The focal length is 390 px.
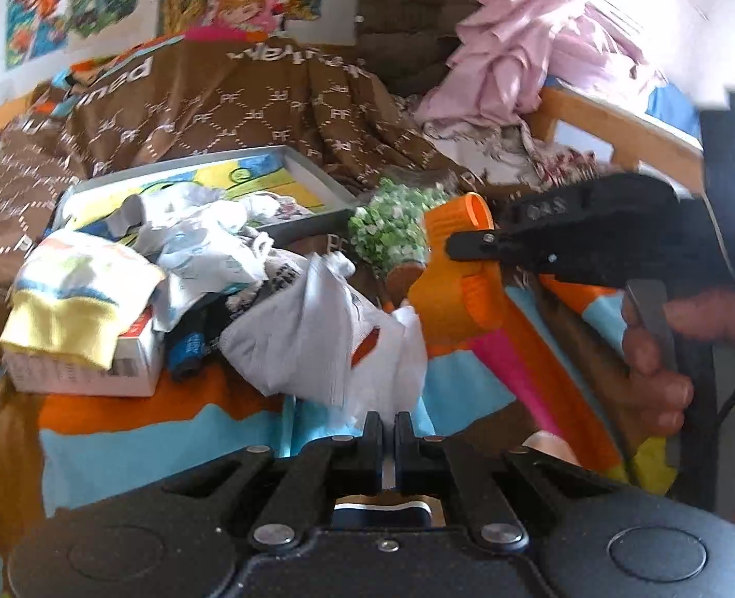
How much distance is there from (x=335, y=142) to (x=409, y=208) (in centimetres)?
25.1

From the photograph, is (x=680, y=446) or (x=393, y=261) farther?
(x=393, y=261)

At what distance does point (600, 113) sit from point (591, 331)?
0.452m

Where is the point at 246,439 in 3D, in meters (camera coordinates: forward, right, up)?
(0.217, -0.074, -0.084)

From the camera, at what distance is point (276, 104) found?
0.673 m

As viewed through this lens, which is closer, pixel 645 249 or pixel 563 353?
pixel 645 249

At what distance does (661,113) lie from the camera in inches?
63.95

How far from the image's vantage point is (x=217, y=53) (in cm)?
66.8

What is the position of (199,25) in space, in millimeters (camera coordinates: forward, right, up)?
(892, -528, 854)

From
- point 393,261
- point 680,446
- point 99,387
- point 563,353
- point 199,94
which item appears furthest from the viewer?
point 199,94

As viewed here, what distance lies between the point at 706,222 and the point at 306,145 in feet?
1.924

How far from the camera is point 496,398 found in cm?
25.5

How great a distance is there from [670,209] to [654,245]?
0.019 m

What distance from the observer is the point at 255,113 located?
0.654 meters

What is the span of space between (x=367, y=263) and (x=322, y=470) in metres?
0.330

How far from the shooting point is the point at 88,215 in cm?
41.6

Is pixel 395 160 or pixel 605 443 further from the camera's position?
pixel 395 160

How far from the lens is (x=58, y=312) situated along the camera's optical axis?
0.619 ft

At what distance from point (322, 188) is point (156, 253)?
272mm

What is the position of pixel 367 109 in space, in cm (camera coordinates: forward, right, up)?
(73.5, -0.4, 39.2)

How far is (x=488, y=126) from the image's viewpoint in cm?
60.7

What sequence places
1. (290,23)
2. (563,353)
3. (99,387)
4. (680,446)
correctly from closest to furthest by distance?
(680,446)
(99,387)
(563,353)
(290,23)

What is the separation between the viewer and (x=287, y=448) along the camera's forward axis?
0.216 m
